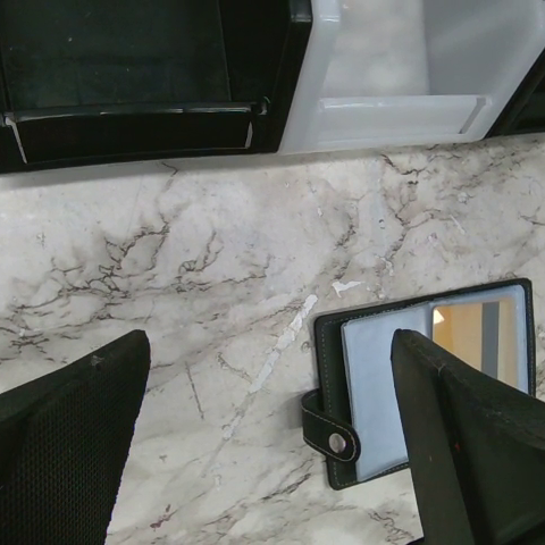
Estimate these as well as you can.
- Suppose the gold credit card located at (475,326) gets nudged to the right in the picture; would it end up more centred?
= no
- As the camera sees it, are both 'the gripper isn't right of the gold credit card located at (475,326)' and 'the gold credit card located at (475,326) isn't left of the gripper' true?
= yes
